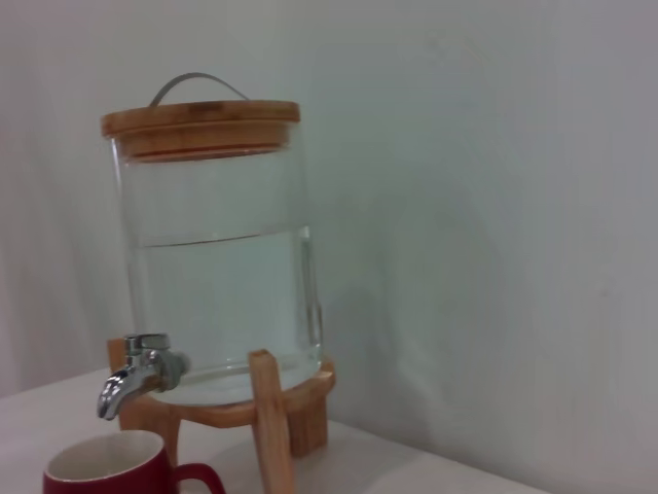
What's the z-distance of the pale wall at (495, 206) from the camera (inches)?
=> Roughly 20 in.
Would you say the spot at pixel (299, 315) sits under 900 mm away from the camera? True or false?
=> True.
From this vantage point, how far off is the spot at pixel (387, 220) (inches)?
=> Roughly 23 in.
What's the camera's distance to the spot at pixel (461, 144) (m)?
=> Roughly 0.51 m.
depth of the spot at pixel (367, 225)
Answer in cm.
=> Roughly 60 cm.
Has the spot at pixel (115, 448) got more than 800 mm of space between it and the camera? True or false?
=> False.
